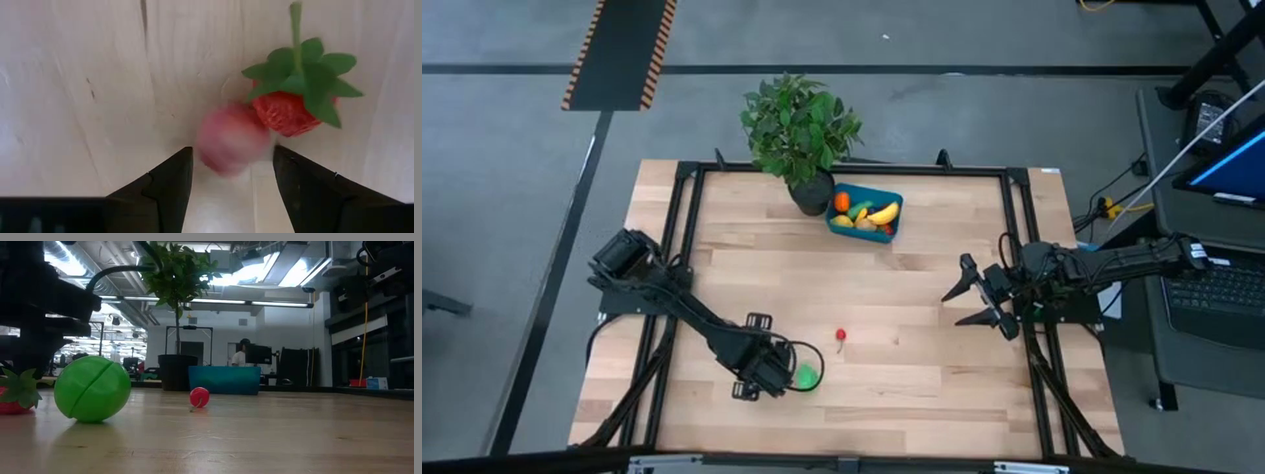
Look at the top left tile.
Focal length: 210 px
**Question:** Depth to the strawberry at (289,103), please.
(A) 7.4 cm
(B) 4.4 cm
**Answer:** A

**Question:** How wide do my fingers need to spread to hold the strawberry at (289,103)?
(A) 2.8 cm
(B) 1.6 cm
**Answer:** B

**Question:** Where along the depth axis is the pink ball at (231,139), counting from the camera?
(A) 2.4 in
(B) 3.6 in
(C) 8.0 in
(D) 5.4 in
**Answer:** B

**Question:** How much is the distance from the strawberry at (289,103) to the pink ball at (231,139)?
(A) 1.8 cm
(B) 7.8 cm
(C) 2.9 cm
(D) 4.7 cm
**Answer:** C

